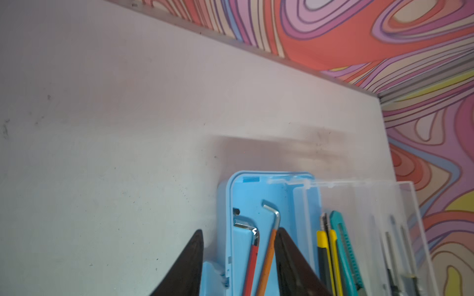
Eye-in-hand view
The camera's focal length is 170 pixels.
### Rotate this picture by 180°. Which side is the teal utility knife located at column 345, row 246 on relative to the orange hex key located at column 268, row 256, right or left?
left

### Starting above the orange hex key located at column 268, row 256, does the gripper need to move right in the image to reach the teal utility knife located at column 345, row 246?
yes

